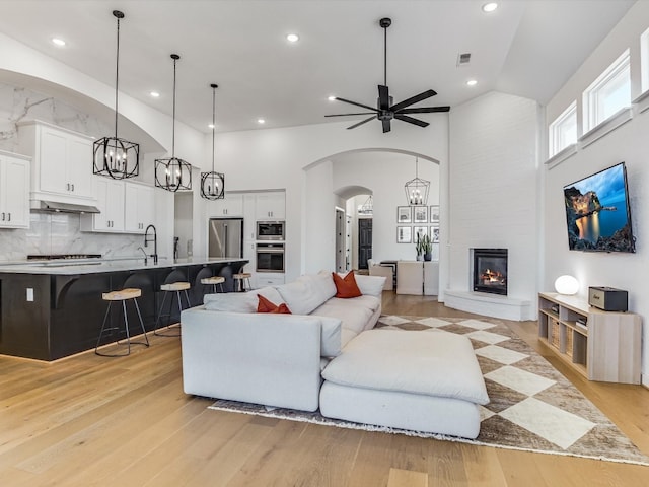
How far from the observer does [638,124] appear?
3086 mm

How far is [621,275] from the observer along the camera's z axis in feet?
11.1

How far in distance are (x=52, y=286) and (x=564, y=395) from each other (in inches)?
182

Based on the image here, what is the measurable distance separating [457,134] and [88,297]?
621cm

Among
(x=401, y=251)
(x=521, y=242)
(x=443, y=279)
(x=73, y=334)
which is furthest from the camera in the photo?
(x=401, y=251)

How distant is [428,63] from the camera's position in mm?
5094

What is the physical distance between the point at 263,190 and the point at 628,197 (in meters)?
6.25

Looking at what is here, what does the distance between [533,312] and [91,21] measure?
7010 mm

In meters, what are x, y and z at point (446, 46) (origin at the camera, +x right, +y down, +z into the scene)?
(1.56, -2.52, 4.64)

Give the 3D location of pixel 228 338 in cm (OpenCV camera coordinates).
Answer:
(-68, 67, 258)

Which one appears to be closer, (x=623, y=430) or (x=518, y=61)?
(x=623, y=430)

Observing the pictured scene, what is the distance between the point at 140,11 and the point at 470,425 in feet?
16.1

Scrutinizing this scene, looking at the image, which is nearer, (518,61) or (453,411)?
(453,411)

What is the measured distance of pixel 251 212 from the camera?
26.3 feet

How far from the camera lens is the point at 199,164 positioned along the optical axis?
26.6ft

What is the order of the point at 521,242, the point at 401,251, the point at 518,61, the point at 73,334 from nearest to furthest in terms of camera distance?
the point at 73,334, the point at 518,61, the point at 521,242, the point at 401,251

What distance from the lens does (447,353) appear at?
2516 mm

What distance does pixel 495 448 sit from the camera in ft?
6.78

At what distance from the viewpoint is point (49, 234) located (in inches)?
227

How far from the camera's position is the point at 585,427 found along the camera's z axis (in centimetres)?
231

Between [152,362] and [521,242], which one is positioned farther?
[521,242]

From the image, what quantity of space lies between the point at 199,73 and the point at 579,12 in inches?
186

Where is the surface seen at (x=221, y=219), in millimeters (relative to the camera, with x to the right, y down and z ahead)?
(-2313, -535, 8172)
